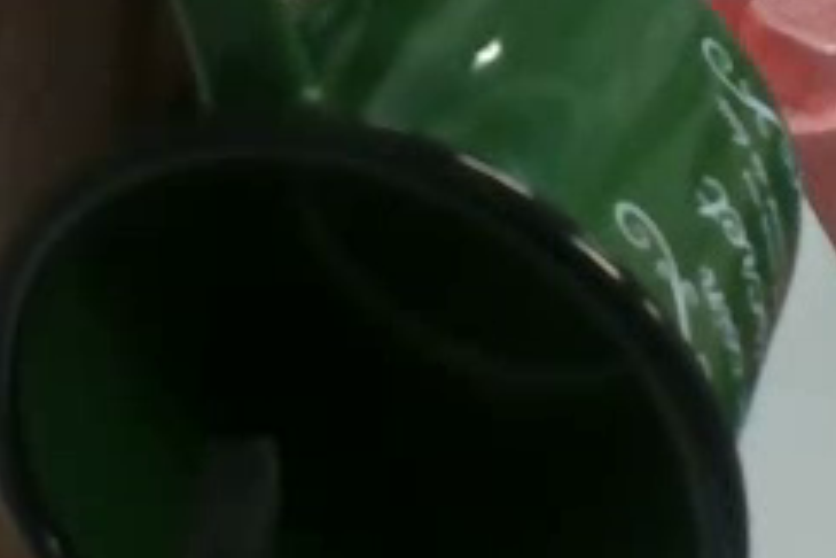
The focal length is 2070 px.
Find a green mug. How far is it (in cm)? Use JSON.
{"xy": [514, 377], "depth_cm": 30.8}
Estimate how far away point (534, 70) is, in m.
0.239
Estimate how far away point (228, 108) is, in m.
0.227
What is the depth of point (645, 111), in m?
0.243
